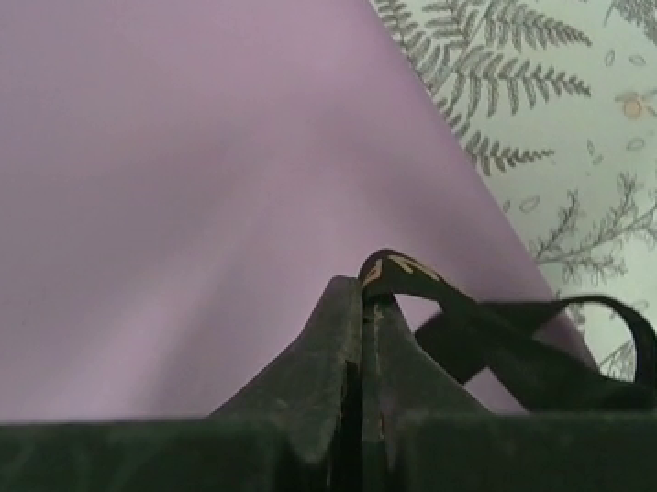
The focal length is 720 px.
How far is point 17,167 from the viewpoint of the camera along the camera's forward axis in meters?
0.193

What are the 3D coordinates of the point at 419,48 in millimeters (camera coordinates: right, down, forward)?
(33, -72, 259)

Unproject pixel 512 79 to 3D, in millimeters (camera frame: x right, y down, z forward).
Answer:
(70, -63, 265)

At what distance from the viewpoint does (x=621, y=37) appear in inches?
10.76

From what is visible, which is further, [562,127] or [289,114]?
[562,127]

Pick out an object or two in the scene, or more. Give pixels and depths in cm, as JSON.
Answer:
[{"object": "lilac paper", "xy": [107, 133], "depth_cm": 19.6}, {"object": "black ribbon", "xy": [483, 331], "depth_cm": 21.9}]

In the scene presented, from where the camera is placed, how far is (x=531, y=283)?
0.762 ft

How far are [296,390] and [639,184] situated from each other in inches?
8.91

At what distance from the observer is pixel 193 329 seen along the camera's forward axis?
20.4 centimetres

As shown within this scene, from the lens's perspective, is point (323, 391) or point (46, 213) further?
point (46, 213)

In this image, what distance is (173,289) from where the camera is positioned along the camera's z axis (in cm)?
20.2

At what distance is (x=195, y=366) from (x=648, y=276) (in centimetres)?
17.7

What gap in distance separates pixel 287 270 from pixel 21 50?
0.093m

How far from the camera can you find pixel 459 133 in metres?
0.261

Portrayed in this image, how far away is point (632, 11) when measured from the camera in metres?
0.275

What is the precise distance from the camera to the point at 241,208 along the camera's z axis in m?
0.205

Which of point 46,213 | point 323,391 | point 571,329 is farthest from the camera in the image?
point 571,329

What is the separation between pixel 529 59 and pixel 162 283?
6.30 inches
